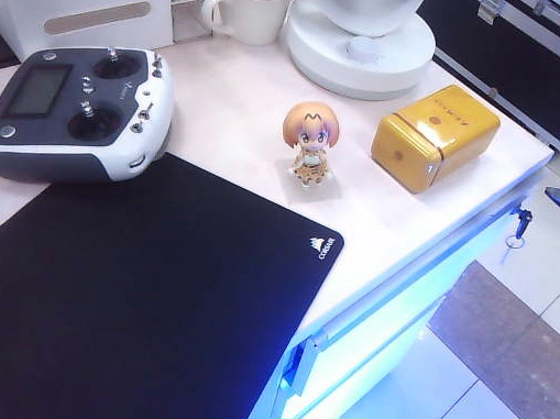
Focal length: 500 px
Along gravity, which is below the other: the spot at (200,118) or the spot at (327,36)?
The spot at (200,118).
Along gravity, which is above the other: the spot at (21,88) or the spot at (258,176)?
The spot at (21,88).
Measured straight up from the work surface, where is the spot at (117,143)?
5.7 cm.
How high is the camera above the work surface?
39.8 cm.
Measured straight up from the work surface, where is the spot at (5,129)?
4.5 cm.
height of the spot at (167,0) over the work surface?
6.1 cm.
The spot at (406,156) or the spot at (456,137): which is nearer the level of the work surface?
The spot at (406,156).
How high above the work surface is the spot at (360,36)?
6.0 cm.
